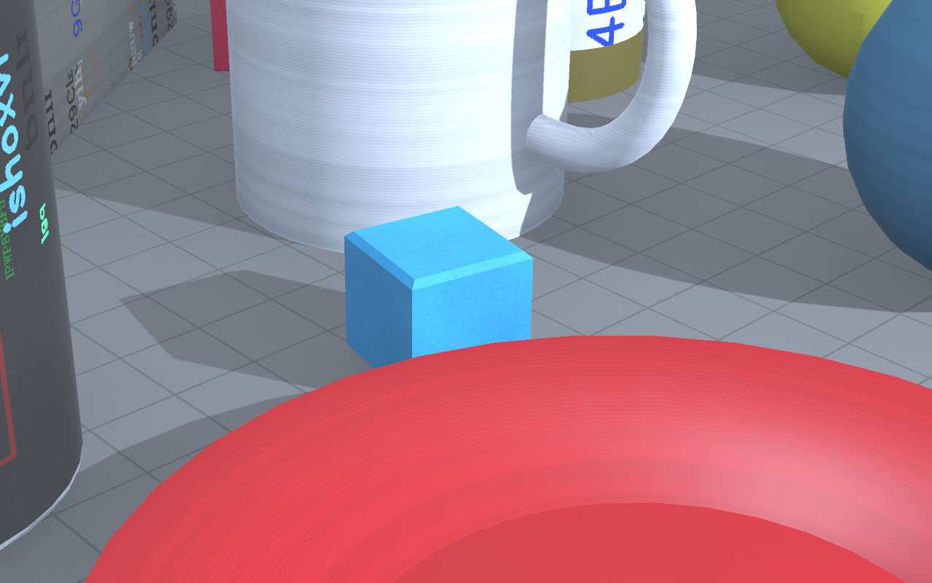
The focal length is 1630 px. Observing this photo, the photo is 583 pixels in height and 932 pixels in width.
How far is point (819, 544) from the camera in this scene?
0.859ft

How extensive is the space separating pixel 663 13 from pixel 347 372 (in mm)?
96

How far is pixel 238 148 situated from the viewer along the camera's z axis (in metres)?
0.38

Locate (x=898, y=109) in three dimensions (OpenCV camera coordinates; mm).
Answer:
(86, -36, 321)

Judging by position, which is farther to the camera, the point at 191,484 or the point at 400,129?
the point at 400,129

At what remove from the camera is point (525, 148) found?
0.36 meters

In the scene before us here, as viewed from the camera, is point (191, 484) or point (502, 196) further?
point (502, 196)

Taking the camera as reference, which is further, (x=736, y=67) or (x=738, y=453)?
(x=736, y=67)

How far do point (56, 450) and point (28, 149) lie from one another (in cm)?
5.2

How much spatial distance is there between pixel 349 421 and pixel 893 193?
0.414 feet

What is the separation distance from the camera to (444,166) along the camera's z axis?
0.35 meters

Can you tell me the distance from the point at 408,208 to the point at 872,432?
0.400 feet

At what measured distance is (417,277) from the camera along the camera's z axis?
0.29 metres

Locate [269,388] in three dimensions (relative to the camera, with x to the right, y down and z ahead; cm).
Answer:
(-3.7, 1.8, 31.1)

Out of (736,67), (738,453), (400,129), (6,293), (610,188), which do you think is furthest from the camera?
(736,67)

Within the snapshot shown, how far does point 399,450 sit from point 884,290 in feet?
0.43

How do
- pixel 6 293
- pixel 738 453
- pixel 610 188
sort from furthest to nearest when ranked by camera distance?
pixel 610 188, pixel 738 453, pixel 6 293

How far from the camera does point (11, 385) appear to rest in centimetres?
25.0

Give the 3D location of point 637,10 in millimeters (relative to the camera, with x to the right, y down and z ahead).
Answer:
(48, -78, 451)

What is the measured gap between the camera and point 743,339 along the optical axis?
0.33 meters

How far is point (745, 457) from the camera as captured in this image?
0.28 meters

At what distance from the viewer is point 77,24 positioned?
41.9cm

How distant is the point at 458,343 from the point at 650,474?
0.160 feet
